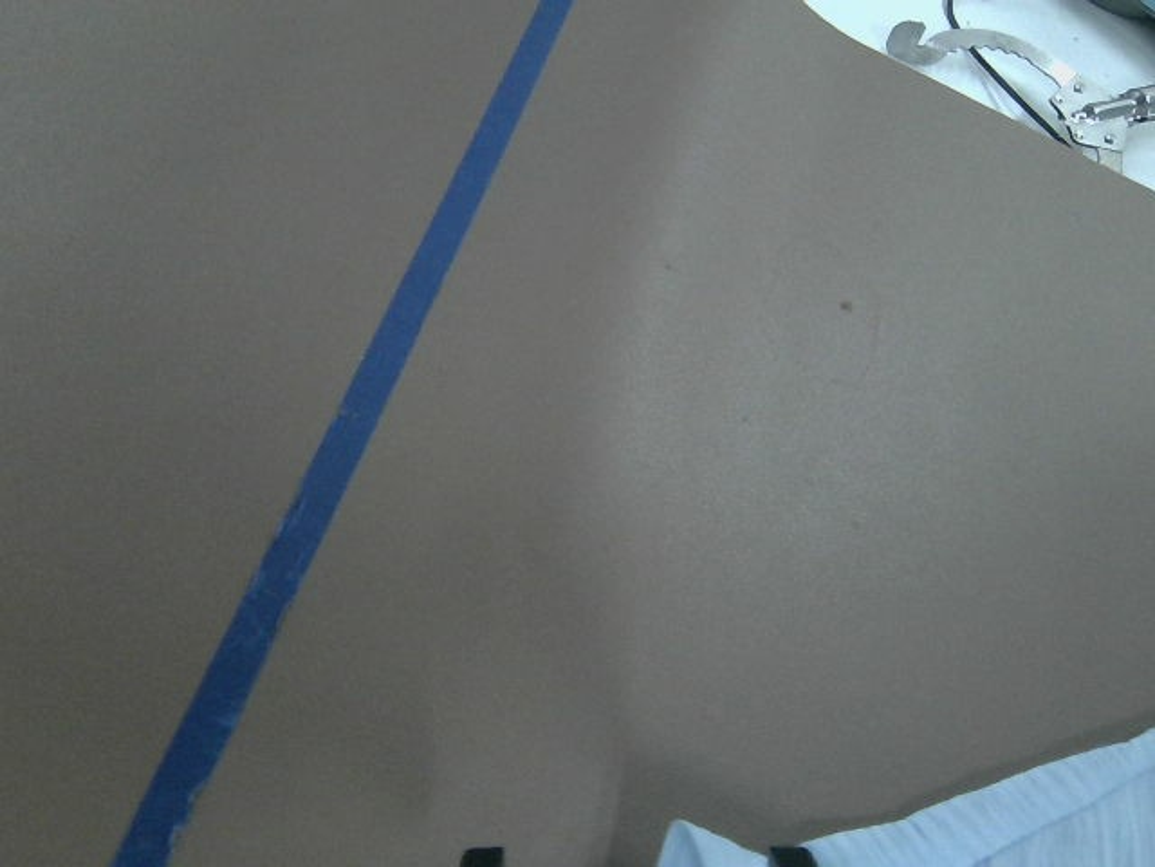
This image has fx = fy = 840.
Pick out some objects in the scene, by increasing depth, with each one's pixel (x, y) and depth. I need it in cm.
- light blue cloth: [1096, 808], 22.4 cm
- metal clamp: [1096, 120], 47.5 cm

